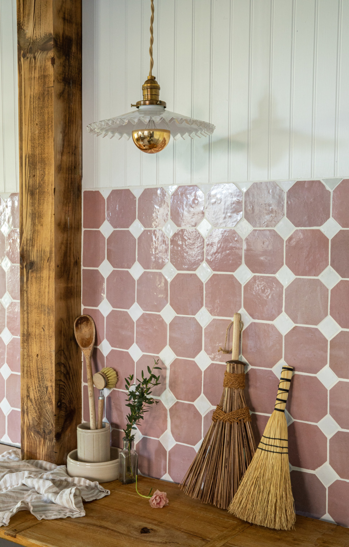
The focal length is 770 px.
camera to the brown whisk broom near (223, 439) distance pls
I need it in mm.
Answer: Approx. 1788 millimeters.
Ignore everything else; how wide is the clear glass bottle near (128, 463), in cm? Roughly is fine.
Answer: Approx. 5 centimeters.
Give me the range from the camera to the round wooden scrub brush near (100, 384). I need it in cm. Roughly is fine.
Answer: Approx. 201 centimeters.
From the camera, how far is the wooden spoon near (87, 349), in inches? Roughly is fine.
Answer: Approx. 80 inches.
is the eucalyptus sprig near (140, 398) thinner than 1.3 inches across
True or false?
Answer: False.
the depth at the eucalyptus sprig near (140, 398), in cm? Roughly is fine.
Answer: Approx. 190 centimeters.
